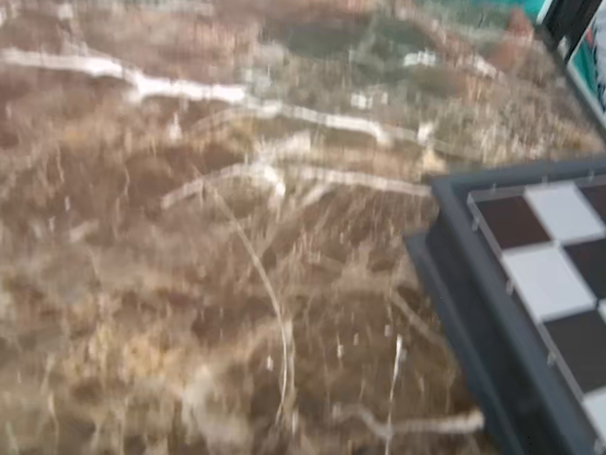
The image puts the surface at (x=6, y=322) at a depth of 6.9 in.
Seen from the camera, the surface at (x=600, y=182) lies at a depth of 7.9 in.
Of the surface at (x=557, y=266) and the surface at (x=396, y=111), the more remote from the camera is the surface at (x=396, y=111).
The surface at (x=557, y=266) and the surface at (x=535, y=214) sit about 1.0 in from each other.
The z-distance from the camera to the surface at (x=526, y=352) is 5.6 in.
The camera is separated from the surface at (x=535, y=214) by 7.2 in.
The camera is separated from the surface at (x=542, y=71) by 13.1 in.
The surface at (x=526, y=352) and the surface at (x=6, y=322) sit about 7.2 in from each other.
